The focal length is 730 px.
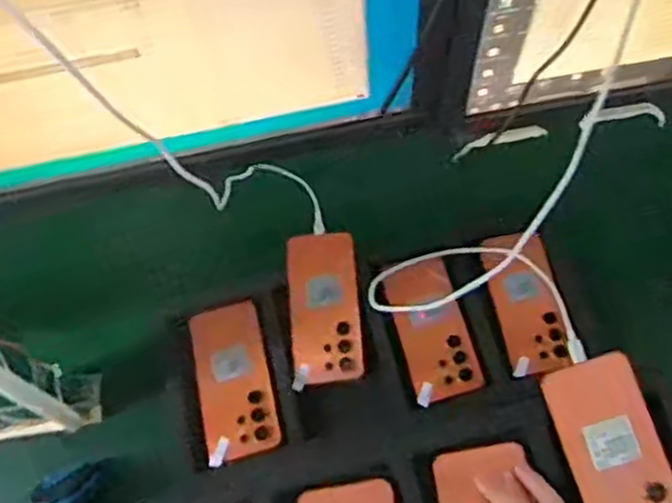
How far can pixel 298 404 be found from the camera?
810 millimetres

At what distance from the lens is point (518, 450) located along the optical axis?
0.599 metres

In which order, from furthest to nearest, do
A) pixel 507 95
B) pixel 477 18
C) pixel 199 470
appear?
pixel 199 470, pixel 507 95, pixel 477 18

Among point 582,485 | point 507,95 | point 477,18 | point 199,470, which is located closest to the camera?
point 477,18

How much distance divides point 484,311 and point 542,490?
0.939ft

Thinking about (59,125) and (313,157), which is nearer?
(59,125)

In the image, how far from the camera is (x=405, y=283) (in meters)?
0.846

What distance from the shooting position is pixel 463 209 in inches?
32.24

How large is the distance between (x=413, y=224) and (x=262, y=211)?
7.03 inches

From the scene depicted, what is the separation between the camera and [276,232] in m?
0.867

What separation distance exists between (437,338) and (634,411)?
27.7 centimetres

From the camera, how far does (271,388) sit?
0.824 m

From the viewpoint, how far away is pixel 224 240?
873 mm

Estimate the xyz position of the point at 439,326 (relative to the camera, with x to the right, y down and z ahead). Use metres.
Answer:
(0.120, 0.084, 0.830)

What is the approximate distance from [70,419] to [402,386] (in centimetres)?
36.0

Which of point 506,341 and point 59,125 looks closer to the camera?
point 59,125

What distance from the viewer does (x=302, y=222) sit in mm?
865

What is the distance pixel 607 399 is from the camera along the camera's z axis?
58.5 centimetres

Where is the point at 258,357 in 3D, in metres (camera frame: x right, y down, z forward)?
(-0.083, 0.117, 0.840)

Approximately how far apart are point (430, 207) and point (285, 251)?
0.177 metres

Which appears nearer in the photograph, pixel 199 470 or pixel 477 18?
pixel 477 18

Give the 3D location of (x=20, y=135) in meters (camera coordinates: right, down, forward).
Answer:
(-0.191, -0.072, 0.461)

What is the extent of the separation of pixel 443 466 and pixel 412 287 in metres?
0.277
